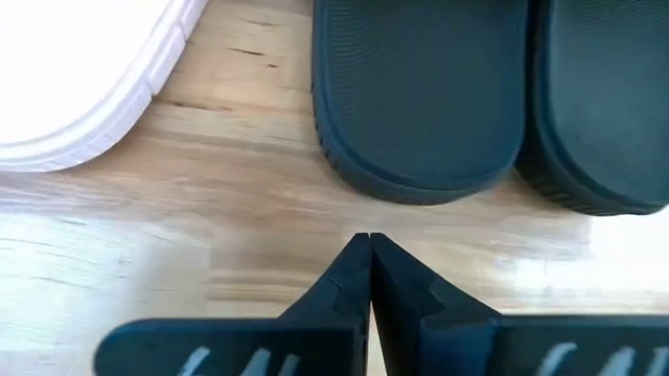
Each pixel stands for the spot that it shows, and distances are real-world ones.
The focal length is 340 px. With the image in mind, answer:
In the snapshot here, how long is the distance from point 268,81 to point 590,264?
0.169 m

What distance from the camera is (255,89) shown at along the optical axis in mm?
138

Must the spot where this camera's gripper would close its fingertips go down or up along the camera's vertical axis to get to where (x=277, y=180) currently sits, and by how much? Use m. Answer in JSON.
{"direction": "up", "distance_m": 0.022}

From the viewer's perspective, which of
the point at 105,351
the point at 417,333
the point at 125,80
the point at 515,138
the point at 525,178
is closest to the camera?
the point at 105,351

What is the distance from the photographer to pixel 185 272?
124mm

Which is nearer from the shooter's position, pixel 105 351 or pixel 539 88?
pixel 105 351

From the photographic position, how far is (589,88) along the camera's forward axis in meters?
0.135

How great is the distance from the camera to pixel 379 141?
0.118 metres

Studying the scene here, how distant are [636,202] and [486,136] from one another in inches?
2.68

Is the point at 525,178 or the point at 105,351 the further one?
the point at 525,178

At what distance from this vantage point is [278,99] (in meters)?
0.140

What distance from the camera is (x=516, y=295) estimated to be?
0.148m

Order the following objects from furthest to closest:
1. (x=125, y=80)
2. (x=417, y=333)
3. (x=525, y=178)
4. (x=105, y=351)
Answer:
(x=525, y=178)
(x=125, y=80)
(x=417, y=333)
(x=105, y=351)

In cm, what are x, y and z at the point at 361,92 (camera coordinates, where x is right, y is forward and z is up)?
(0.7, 12.1, 3.4)

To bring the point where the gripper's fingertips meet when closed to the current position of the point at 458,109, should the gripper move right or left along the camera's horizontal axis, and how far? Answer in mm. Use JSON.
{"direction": "right", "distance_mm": 33}

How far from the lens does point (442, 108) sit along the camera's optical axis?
12.4 cm

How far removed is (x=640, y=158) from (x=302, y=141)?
13.8 cm

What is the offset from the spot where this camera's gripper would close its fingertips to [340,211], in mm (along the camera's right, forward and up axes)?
(-11, 29, 9)

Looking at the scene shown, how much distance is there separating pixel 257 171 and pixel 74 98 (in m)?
0.061

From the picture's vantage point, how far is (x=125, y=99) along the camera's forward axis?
10.7 centimetres

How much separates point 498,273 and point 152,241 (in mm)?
142

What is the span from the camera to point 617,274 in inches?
6.29

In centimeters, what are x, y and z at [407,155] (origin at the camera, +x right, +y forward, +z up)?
(2.3, 11.9, 1.1)

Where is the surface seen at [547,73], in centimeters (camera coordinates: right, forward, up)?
(8.0, 13.0, 4.4)

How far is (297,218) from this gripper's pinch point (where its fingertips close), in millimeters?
38

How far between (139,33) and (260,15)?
0.053 m

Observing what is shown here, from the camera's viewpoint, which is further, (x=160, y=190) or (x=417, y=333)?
(x=160, y=190)
